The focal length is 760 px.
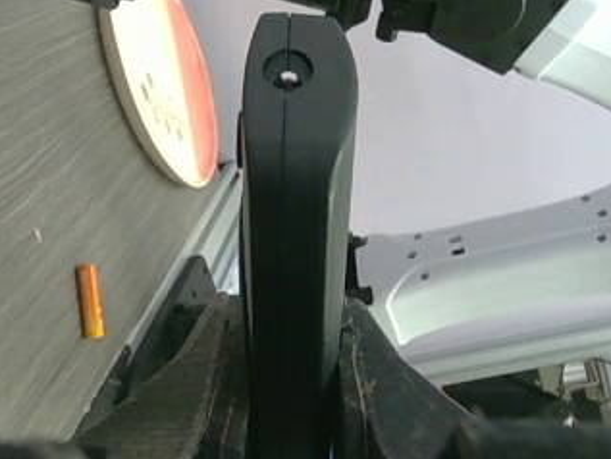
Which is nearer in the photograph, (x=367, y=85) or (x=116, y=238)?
(x=116, y=238)

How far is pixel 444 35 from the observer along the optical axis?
1.035 ft

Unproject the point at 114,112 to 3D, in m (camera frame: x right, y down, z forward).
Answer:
(-0.138, -0.085, 0.546)

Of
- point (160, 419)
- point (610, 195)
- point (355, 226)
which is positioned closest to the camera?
point (160, 419)

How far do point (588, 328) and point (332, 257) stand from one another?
0.82 meters

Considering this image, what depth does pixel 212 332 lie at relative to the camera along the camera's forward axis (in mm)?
115

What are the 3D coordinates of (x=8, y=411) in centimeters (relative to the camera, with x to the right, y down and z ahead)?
(-13.8, 8.5, 35.2)

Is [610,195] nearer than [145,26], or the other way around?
[610,195]

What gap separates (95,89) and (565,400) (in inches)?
33.38

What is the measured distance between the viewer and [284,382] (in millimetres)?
101

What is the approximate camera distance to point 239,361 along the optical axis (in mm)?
105

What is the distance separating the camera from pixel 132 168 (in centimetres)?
55.5

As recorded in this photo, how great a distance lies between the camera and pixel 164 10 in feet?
2.21

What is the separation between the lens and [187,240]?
636 millimetres

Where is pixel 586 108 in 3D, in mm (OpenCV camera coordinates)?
(288, -124, 769)

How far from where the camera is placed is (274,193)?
0.09 meters

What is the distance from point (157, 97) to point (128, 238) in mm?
147

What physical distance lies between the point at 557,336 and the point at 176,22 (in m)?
0.53

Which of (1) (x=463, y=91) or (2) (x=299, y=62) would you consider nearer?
(2) (x=299, y=62)

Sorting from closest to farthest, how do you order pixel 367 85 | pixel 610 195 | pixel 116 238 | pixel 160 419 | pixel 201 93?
pixel 160 419 < pixel 610 195 < pixel 116 238 < pixel 201 93 < pixel 367 85

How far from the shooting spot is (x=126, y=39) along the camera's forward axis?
57.2 centimetres

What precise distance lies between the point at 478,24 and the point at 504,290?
20.7cm

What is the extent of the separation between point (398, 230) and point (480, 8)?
1.816 ft
